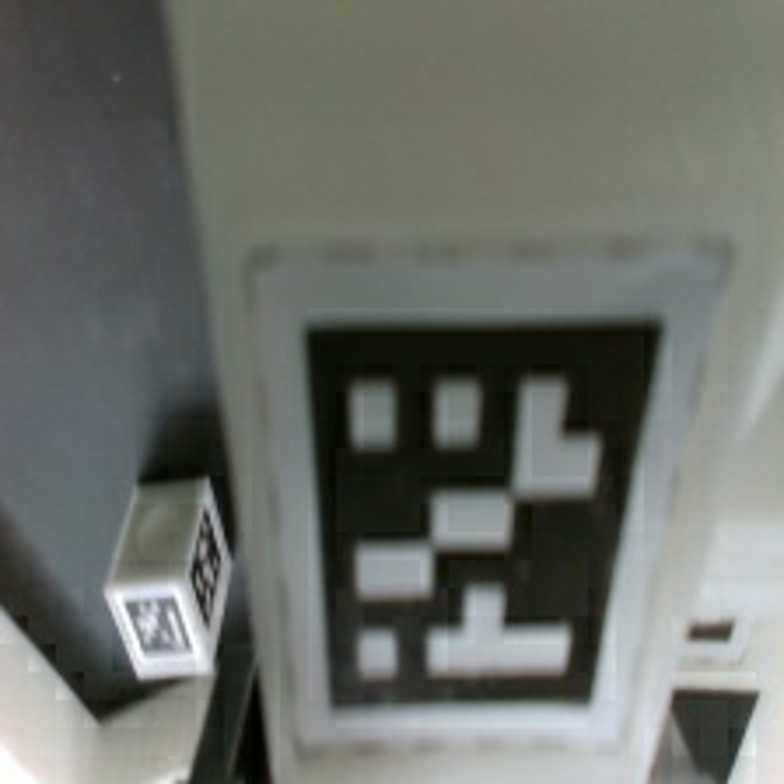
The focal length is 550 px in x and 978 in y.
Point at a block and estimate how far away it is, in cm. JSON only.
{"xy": [166, 582], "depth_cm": 19.8}
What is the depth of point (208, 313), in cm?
19.1
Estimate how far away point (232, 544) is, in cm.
23.5
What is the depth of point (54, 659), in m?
0.27
